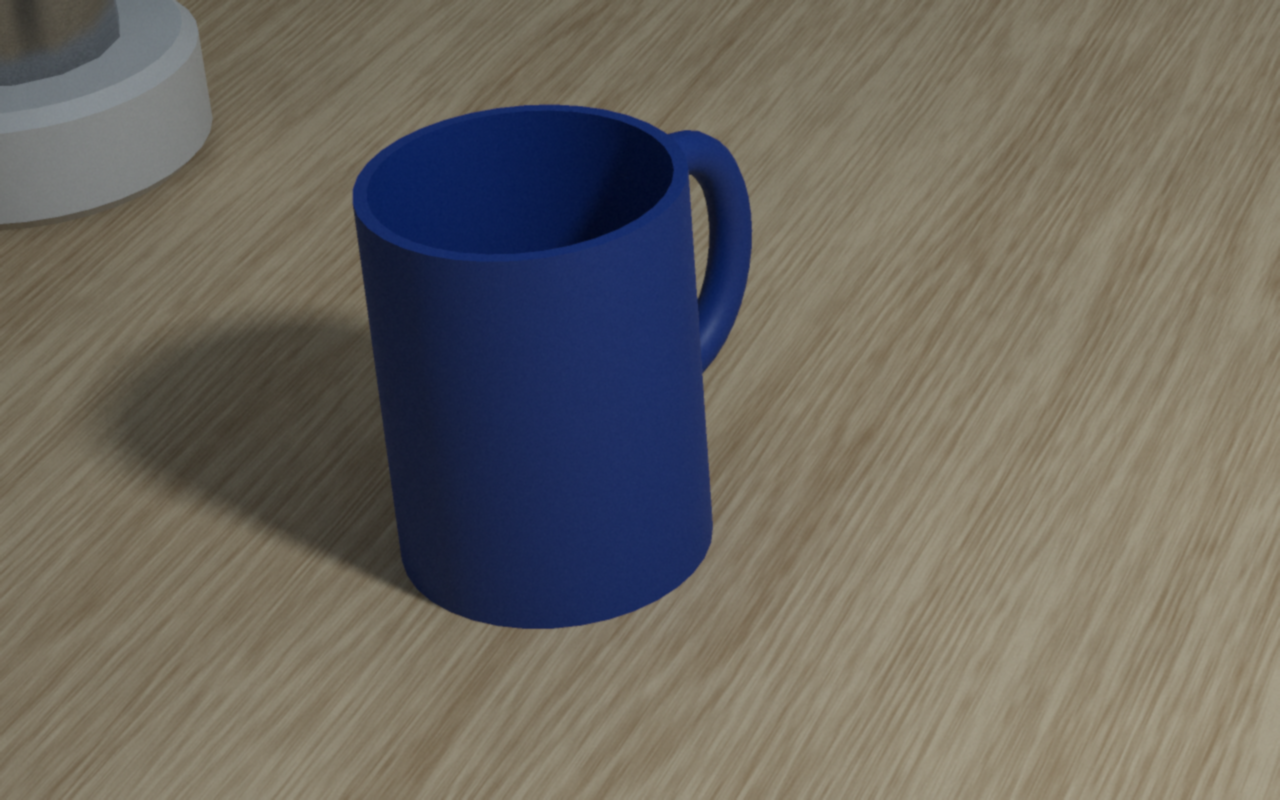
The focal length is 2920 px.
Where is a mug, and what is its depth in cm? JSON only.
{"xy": [548, 355], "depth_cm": 59.0}
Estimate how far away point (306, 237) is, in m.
0.784
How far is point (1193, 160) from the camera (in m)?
0.786
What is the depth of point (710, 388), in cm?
70.4
